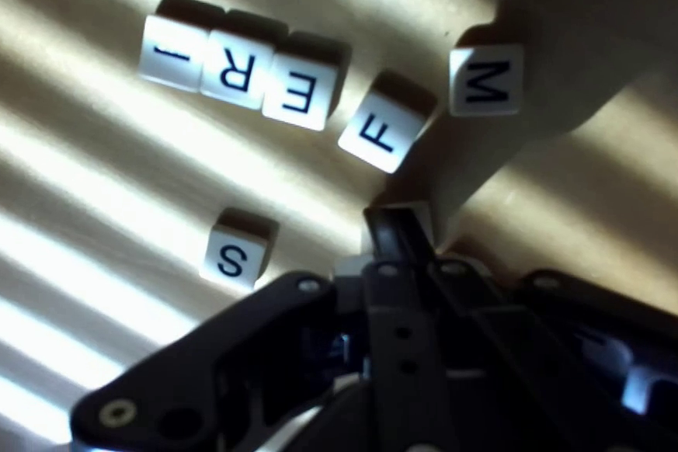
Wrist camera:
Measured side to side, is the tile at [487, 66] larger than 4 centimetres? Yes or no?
No
